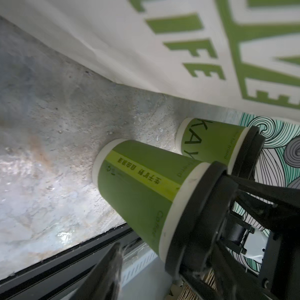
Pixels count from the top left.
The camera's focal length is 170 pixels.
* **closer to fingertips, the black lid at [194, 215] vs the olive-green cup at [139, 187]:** The black lid.
